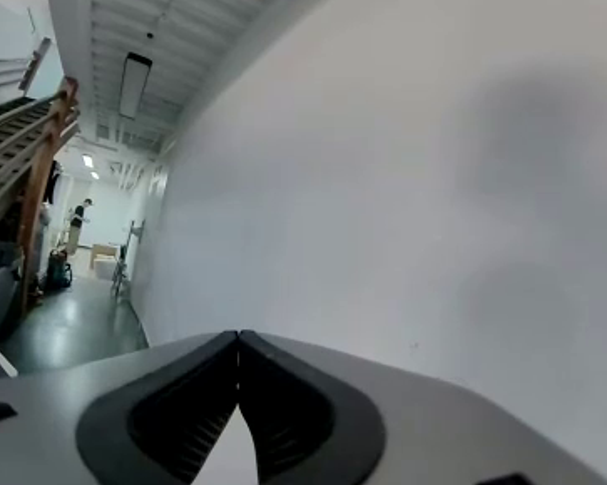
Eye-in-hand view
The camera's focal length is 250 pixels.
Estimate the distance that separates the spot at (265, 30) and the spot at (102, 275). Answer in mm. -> 4074
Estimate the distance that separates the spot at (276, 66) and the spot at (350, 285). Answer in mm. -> 974
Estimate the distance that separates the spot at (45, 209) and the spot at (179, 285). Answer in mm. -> 1958
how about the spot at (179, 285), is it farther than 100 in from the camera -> no
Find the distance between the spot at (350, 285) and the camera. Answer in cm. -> 57.6
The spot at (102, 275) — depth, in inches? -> 127.3
